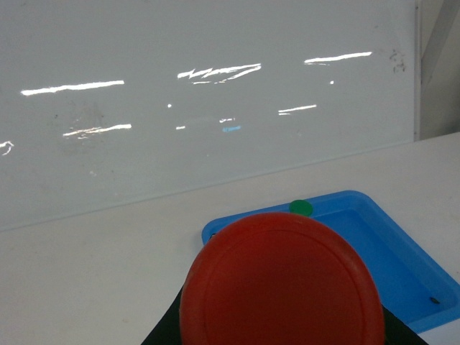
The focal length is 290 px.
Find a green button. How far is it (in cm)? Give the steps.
Pixel: (302, 208)
Edge pixels: (290, 204), (313, 210)
Size in pixels = sqrt((313 - 290)^2 + (210 - 204)^2) = 24 px
Real size: about 3.6 cm
Distance from the camera = focal length * real size / size in pixels = 290 * 3.6 / 24 = 43.5 cm
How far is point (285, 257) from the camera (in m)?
0.07
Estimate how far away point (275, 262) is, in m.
0.07
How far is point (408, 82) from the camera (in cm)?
75.0
